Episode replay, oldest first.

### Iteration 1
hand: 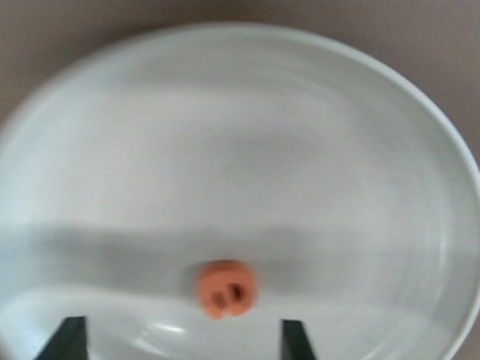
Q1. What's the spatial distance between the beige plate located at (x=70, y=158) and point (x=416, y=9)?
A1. about 13.7 centimetres

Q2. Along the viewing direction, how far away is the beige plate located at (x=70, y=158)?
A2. about 17.4 centimetres

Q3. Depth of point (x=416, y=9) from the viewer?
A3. about 16.4 centimetres


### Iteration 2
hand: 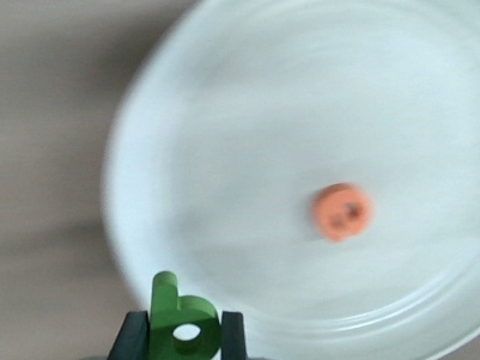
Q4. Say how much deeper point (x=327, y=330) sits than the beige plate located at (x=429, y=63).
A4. about 4.0 centimetres


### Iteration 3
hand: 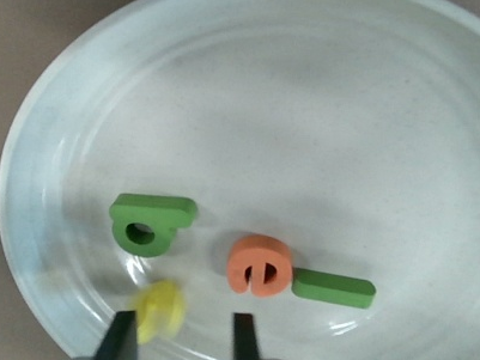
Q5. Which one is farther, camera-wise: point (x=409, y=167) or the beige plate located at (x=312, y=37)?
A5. point (x=409, y=167)

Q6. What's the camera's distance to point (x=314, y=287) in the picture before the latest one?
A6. about 23.4 centimetres

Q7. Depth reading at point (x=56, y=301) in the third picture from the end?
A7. about 20.0 centimetres

